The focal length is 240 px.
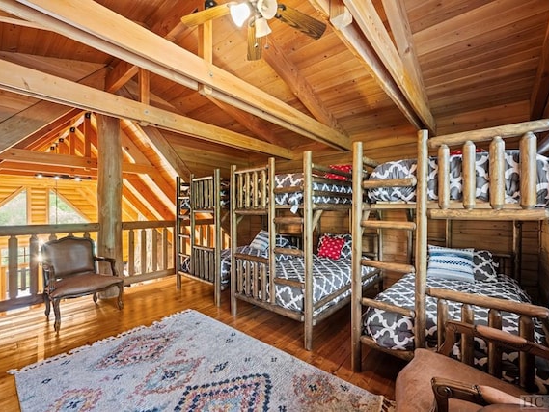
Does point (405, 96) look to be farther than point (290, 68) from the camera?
No

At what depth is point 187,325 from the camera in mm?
2658

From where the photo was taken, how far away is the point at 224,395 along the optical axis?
1.69 metres

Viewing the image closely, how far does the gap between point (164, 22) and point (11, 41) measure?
1.56 m

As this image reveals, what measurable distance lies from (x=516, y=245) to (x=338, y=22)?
3220mm

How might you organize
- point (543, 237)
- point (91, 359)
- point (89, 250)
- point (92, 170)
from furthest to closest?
point (92, 170) → point (89, 250) → point (543, 237) → point (91, 359)

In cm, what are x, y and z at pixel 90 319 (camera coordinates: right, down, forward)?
(-216, 134, 282)

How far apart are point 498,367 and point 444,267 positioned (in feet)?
5.00

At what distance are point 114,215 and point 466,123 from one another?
5.10 m

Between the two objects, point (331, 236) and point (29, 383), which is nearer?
point (29, 383)

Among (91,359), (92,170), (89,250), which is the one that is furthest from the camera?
(92,170)

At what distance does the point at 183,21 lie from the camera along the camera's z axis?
1.89m

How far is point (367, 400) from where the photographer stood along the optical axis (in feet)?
5.34

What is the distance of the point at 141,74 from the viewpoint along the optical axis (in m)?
3.08

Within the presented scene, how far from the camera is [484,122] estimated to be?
10.2 ft

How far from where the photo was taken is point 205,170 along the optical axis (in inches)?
201

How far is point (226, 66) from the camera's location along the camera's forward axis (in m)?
3.52

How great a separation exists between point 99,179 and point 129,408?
9.90 ft

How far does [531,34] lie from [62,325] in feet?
18.2

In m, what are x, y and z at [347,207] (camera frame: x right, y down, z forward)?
(0.85, 0.02, 2.77)

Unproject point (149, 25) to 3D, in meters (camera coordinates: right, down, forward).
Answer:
(-1.61, -2.31, 3.08)

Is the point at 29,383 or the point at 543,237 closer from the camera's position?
the point at 29,383

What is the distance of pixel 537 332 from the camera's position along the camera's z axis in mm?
1520
